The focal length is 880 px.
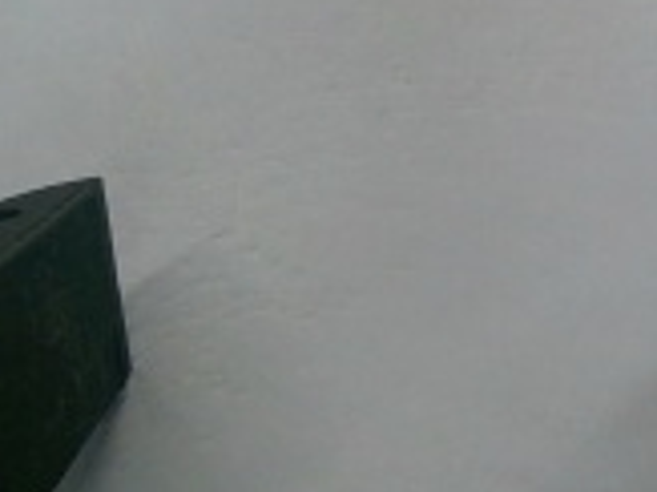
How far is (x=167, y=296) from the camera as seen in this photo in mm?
108

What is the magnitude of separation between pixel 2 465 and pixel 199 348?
3.2cm

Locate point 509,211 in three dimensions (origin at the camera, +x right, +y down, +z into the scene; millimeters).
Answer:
(23, -4, 107)

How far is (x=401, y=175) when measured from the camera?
11.1 centimetres

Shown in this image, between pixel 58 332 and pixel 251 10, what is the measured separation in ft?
0.194

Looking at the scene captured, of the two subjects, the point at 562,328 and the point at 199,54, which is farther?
the point at 199,54

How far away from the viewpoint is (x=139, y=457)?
0.331 ft

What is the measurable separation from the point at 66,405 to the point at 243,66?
2.15 inches

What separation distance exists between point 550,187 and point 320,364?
0.036m

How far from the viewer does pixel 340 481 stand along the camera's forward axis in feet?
0.318

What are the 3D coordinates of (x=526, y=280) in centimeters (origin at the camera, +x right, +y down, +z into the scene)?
(2.4, 0.4, 10.4)

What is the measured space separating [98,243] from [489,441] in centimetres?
4.6

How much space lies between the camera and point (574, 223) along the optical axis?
0.347ft

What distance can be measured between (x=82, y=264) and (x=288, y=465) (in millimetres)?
31

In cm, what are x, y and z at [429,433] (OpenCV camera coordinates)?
(1.2, 2.1, 9.8)

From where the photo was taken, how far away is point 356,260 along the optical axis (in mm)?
107

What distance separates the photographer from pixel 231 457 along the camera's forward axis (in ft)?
0.326

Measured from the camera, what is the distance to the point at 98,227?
90 mm

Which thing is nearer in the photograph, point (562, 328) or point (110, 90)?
point (562, 328)

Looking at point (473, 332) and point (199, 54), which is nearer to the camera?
point (473, 332)

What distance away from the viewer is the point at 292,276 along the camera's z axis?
107 mm
